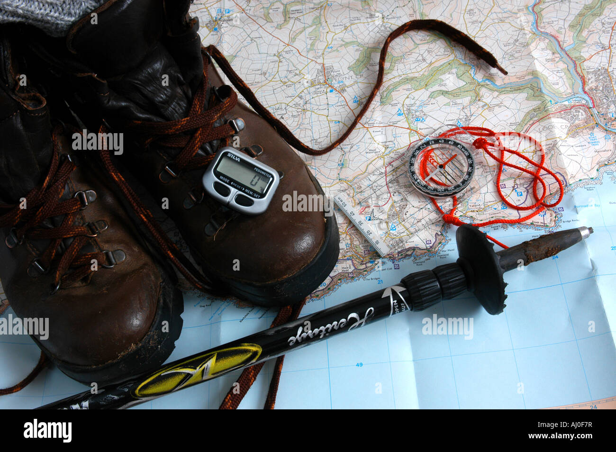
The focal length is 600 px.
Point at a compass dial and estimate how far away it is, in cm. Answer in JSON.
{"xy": [441, 167], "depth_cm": 49.9}
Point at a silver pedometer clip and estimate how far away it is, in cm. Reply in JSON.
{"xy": [240, 182], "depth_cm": 41.6}
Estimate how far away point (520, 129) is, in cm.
51.1
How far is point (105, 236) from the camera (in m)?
0.434
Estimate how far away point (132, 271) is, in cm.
42.5
